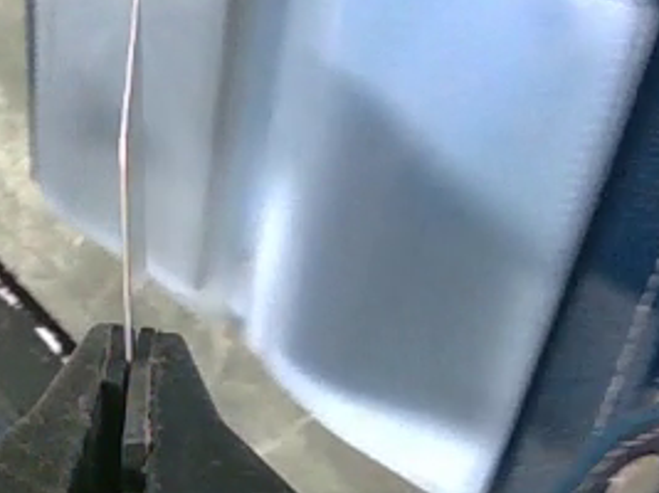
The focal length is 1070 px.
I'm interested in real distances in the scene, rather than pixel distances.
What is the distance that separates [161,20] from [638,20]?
94 millimetres

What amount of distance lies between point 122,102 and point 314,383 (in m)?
0.070

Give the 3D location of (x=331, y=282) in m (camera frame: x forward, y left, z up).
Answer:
(0.196, 0.000, -0.006)

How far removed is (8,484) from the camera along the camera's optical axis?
88 millimetres

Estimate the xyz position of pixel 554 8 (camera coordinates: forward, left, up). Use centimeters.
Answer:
(14.7, -2.9, 3.2)

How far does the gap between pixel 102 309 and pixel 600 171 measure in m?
0.160

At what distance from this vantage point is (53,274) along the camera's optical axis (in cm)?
28.9

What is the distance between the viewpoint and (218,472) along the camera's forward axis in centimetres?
9.2

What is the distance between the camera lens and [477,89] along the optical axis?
0.523 ft

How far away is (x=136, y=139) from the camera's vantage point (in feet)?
0.720

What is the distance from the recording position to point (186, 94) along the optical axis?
0.669 feet

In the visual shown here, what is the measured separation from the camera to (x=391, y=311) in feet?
0.611

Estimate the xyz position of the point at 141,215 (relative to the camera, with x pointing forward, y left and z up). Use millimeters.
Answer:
(227, 41, 7)

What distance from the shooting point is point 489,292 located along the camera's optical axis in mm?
169

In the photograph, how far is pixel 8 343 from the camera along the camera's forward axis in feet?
1.053

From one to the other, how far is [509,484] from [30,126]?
142 mm

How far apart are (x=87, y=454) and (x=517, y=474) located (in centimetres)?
10.1
